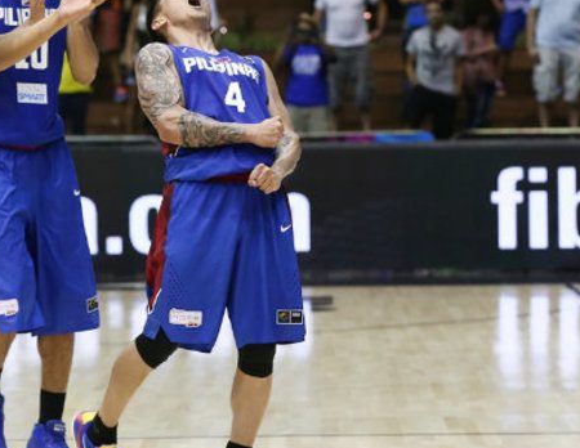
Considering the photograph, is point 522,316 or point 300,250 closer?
point 522,316

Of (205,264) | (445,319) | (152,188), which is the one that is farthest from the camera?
(152,188)

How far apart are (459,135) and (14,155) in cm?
816

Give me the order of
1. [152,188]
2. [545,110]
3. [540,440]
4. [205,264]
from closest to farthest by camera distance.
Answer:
[205,264] < [540,440] < [152,188] < [545,110]

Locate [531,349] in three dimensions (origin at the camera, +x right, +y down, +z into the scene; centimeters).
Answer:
(151, 79, 1054)

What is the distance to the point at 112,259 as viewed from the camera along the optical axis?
14370mm

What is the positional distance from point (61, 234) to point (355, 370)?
10.1 feet

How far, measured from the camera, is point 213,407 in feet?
28.3

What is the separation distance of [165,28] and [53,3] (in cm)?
88

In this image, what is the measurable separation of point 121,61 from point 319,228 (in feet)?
22.0

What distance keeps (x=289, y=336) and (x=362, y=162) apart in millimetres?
8052

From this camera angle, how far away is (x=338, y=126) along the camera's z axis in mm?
19708

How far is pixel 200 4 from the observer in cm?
682

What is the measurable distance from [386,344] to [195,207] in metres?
4.64

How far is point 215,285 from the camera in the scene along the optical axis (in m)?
6.43

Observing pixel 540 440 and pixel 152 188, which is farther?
pixel 152 188

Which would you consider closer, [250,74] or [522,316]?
[250,74]

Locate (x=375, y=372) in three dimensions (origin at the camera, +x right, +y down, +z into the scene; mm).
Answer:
(496, 863, 9738)

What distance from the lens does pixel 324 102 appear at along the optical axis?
57.9ft

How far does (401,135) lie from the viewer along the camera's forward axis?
15166 mm

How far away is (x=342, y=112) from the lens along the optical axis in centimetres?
2010

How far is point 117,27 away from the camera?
19930 mm

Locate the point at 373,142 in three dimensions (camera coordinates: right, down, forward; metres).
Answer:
(0.73, -0.72, 14.78)
